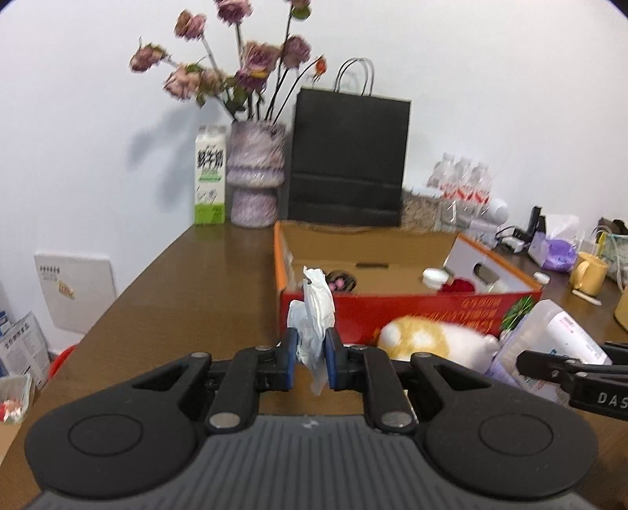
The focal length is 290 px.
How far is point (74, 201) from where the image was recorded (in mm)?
705

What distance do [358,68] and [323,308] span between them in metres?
0.717

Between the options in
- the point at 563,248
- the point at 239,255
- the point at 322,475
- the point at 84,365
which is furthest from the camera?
the point at 563,248

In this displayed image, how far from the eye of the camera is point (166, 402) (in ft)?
0.200

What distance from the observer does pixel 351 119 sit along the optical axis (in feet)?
1.918

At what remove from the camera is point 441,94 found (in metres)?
0.651

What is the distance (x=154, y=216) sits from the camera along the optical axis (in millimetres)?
748

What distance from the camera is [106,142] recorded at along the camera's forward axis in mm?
652

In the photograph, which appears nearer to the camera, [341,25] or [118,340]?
[118,340]

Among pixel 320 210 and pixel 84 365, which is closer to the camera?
pixel 84 365

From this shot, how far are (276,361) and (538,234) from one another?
0.831 meters

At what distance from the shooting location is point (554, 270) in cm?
57.7

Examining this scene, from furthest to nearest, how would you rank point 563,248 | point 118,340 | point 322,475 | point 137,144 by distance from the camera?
point 137,144, point 563,248, point 118,340, point 322,475

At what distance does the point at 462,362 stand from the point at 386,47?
75.8 centimetres

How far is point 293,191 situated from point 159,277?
0.349 m

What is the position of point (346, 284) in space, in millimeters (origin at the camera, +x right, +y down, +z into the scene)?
(46, 29, 392)

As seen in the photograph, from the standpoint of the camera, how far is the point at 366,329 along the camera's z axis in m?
0.265

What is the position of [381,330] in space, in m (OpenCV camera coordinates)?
(0.066, 0.064, 0.268)

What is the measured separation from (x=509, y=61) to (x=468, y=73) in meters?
0.195

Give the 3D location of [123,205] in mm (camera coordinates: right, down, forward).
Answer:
(-560, -170, 728)

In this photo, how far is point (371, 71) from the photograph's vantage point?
0.629 m

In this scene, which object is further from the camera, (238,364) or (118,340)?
(118,340)

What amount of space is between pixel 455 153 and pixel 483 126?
13.5cm
